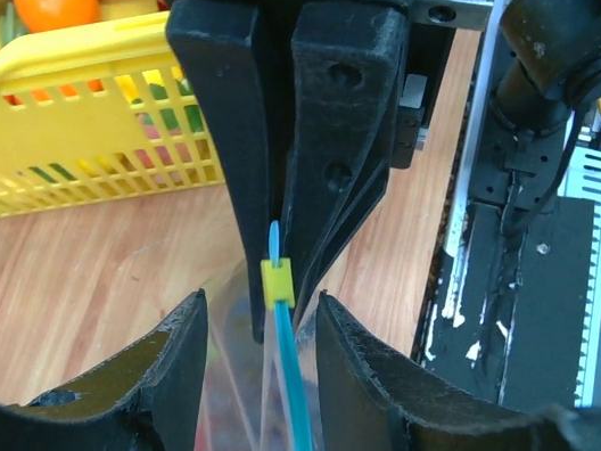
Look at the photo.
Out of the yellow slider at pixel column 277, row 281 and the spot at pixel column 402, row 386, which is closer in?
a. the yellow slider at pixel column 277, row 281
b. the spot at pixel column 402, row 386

b

